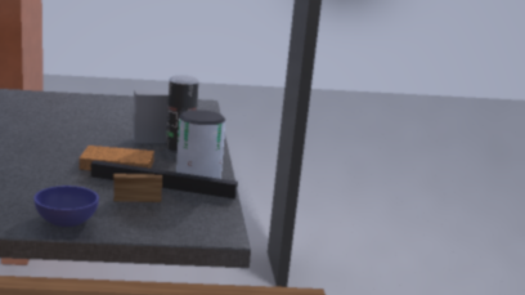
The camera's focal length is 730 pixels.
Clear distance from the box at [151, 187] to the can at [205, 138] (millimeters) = 72 mm
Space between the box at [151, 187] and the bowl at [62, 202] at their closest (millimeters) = 51 mm
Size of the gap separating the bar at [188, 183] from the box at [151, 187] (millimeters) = 47 mm
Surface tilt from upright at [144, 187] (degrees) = 0°
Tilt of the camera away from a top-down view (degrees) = 72°
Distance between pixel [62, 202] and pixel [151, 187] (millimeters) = 134 mm
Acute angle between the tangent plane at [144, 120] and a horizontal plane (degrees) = 90°
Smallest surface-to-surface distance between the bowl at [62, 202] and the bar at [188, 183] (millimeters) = 127 mm
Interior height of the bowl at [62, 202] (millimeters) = 29 mm
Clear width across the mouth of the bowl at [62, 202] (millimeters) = 83 mm
